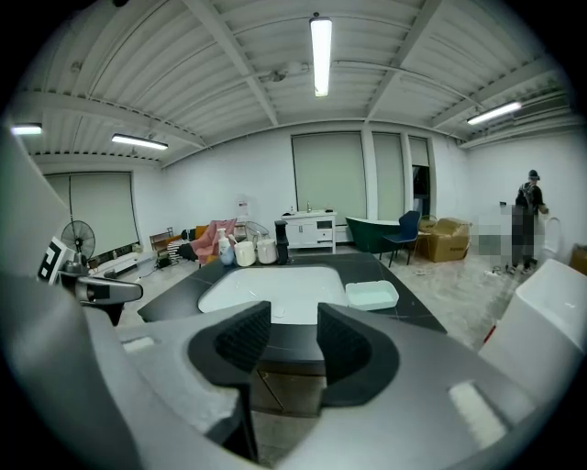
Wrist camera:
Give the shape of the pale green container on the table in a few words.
Rectangular with rounded corners
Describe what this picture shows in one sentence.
A wide-angle view past two dark gripper jaws shows a black table with a white tray-like basin, a pale green container and some bottles and jars, in a white-walled room with furniture and a person standing at the right.
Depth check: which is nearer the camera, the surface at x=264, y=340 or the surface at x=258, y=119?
the surface at x=264, y=340
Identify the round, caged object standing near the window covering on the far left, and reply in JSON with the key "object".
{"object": "fan"}
